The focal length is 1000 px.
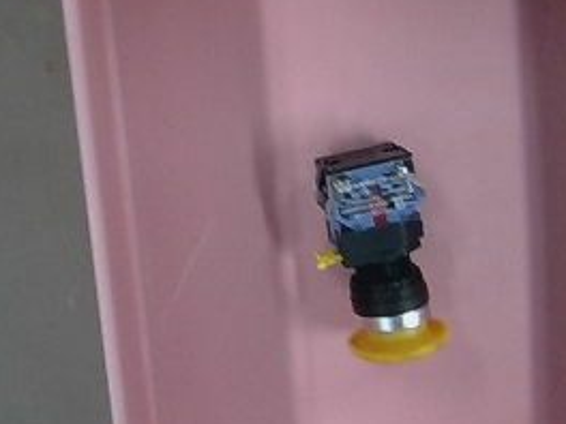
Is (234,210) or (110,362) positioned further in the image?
(234,210)

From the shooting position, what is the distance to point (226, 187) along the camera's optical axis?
39.9cm

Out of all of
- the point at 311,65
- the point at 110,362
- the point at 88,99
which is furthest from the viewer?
the point at 311,65

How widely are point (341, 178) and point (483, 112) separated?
7.0 centimetres

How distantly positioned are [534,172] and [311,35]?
0.107m

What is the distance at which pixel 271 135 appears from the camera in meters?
0.397

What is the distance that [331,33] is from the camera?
1.283 ft

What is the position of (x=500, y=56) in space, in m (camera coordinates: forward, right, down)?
(0.405, 0.085, -0.062)

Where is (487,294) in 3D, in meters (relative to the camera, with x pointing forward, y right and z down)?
(0.429, 0.082, 0.033)

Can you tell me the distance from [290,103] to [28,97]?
0.103 meters

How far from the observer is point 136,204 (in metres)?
0.395

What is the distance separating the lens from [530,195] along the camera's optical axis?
42.1 cm

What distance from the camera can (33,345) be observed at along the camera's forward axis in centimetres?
40.7

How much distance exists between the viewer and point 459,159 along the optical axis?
1.354 ft

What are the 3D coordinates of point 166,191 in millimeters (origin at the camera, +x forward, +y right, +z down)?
(396, -46, -8)

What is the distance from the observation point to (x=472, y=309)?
430 millimetres

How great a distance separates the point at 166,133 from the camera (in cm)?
39.0

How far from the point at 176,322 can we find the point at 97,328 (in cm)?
3.3

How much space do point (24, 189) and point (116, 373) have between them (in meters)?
0.112

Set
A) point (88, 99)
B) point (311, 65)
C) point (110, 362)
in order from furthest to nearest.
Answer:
point (311, 65), point (110, 362), point (88, 99)

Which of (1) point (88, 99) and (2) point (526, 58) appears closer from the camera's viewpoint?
(1) point (88, 99)

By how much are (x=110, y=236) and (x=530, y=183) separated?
186 mm

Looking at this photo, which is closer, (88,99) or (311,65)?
(88,99)
